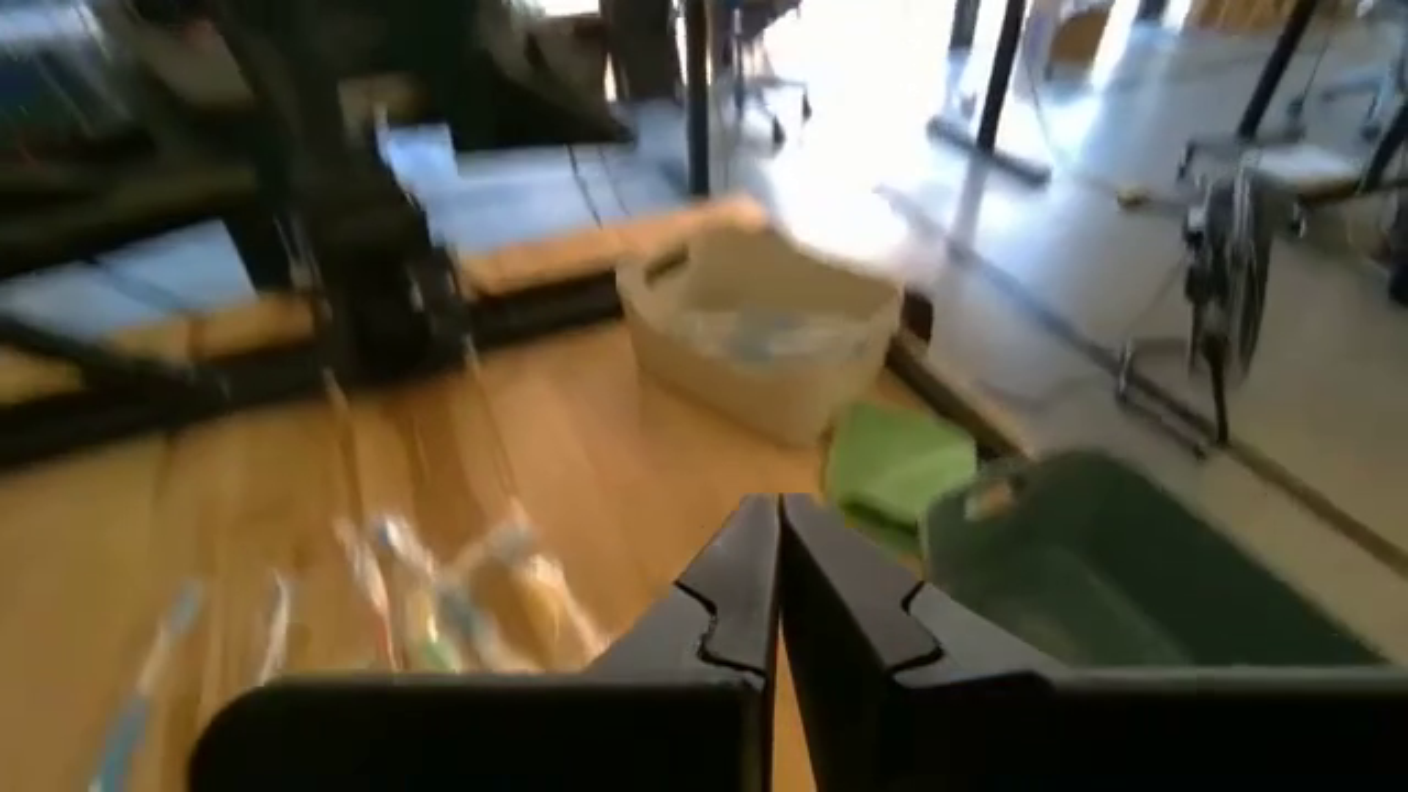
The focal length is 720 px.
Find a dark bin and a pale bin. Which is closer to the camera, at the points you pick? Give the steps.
Dark bin: at (1087, 562), depth: about 42.8 cm
Pale bin: at (740, 267), depth: about 63.0 cm
Compare the depths: 42.8 < 63.0
Closer: dark bin
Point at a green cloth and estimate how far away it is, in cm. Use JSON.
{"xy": [903, 458], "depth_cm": 48.7}
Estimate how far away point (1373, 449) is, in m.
1.72
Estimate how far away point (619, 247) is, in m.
0.74
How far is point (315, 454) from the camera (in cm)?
51.6
